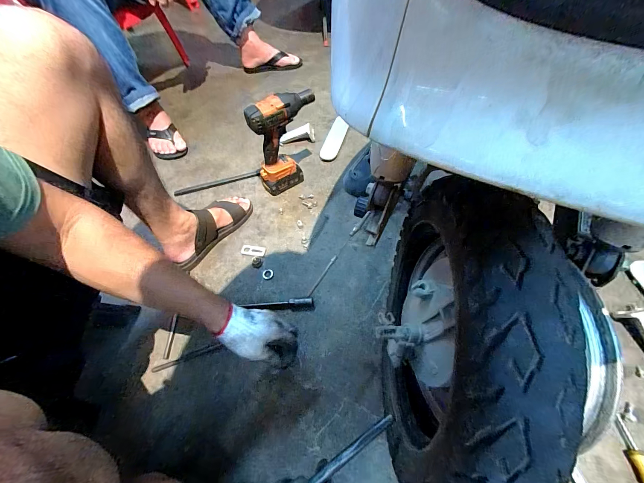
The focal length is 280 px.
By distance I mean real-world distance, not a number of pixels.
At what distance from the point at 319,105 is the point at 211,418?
40.31 inches

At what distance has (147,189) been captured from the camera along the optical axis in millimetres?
506

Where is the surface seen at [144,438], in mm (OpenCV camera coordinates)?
(-315, 350, 492)

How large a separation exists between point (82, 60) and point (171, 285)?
11.73 inches

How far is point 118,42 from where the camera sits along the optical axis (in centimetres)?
78.1

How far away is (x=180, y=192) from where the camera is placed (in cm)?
83.7

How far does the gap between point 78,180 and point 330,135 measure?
71.9cm

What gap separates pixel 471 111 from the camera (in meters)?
0.082

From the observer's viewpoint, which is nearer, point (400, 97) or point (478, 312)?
point (400, 97)

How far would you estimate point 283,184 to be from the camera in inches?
31.04

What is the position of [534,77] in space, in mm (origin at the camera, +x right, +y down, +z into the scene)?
(56, -44, 74)

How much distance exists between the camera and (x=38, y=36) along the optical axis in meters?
0.301

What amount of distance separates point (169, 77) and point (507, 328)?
163.6cm

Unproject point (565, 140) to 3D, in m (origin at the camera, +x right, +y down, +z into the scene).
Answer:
(0.063, -0.026, 0.072)

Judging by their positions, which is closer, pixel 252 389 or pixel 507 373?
pixel 507 373

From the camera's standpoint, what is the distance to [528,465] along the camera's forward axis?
17.5 cm

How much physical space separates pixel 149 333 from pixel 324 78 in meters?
1.129

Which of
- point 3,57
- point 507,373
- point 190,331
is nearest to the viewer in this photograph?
point 507,373

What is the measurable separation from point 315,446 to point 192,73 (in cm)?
153.5

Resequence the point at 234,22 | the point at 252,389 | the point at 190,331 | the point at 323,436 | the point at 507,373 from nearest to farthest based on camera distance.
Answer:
1. the point at 507,373
2. the point at 323,436
3. the point at 252,389
4. the point at 190,331
5. the point at 234,22

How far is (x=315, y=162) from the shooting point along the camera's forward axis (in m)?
0.863

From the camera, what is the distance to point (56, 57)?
31.3 centimetres

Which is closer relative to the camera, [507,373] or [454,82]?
[454,82]
